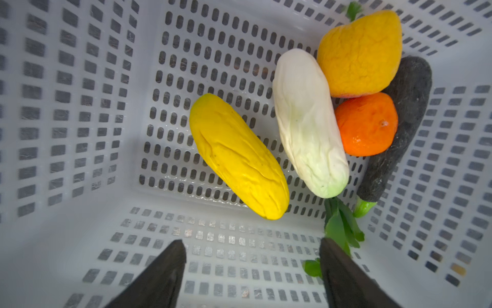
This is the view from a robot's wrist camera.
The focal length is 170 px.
[request] To get the long yellow fruit at <233, 151> over to the orange at <366, 116>, would it have to go right or left in the image?
A. right
B. left
[reply] A
[request] In this image, should the gripper shift left or right to narrow the gap between itself and the white vegetable?
A. right
B. left
[reply] A
[request] Versus the white basket at <106, 66>, is the long yellow fruit at <233, 151> further right or further left in the image?
A. left
B. right
[reply] B
[request] what vertical direction in the picture gets the gripper away from the orange at <366, 116>, down or up?
A. down
B. up
[reply] A
